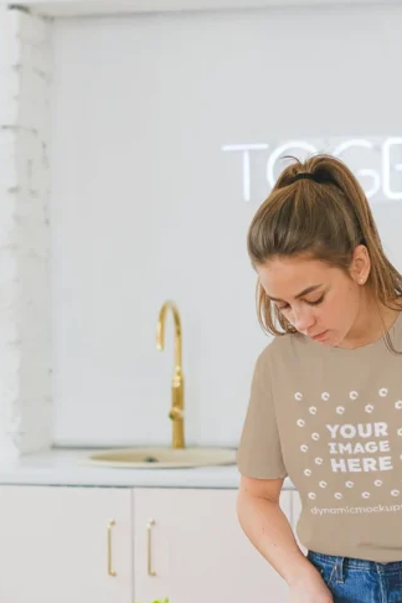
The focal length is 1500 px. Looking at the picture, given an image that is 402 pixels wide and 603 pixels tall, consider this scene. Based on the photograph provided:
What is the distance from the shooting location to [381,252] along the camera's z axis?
7.99 feet

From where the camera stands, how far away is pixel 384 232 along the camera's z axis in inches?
177

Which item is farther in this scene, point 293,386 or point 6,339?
point 6,339

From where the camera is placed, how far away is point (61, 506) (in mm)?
4066

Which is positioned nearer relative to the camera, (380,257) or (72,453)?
(380,257)

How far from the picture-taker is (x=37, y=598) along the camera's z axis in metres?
4.09

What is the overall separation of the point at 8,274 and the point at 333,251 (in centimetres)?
221

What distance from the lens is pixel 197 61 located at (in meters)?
4.60

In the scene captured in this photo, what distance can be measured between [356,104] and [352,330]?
2.15 metres

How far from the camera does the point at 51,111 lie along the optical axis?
185 inches

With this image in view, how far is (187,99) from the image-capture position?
461 centimetres

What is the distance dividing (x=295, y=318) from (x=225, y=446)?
7.43 ft

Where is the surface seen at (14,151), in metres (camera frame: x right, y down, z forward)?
(-0.55, -0.44, 4.41)

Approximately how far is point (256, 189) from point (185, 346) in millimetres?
530

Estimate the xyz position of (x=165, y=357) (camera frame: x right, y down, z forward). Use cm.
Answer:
(-11, 17, 463)

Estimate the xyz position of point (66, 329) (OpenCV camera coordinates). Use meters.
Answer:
(-0.42, 0.09, 4.69)

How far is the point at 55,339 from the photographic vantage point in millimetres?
4699

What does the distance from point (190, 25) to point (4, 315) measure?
1062 millimetres

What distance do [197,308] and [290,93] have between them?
0.72 meters

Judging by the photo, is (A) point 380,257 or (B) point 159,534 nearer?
(A) point 380,257

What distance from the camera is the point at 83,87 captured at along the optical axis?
467 cm
